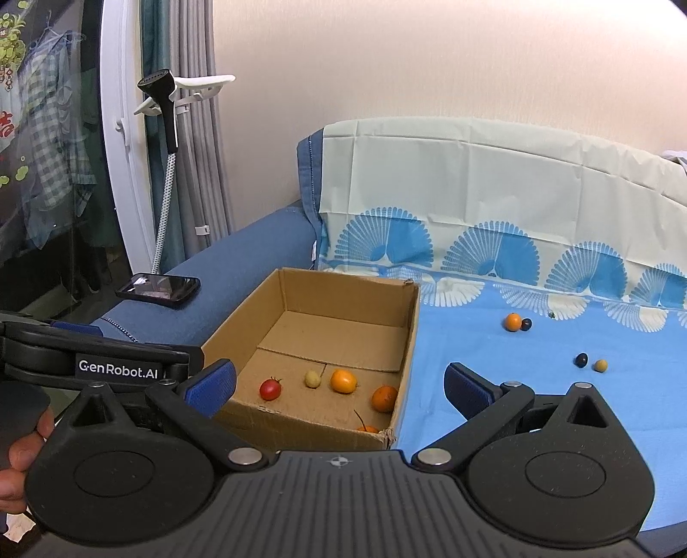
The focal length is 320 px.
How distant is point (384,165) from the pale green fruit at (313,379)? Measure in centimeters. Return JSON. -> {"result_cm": 58.8}
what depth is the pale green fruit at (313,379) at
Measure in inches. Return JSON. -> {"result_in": 19.4}
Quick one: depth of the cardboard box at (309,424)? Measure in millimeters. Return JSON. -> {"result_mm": 316}
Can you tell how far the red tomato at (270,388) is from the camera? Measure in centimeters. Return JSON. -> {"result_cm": 46.4}
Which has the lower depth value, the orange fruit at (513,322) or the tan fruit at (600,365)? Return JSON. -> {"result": "tan fruit"}
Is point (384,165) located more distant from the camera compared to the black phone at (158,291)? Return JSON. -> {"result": true}
